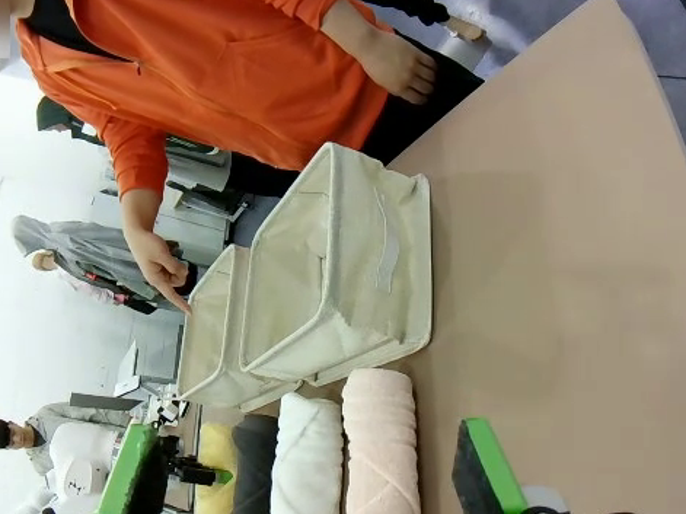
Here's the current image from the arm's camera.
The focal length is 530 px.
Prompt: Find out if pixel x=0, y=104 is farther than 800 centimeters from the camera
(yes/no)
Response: No.

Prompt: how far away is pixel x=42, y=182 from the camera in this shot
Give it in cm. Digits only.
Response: 475.2

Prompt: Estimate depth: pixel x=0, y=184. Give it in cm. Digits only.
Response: 454.2

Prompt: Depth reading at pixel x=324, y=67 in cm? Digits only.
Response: 71.9

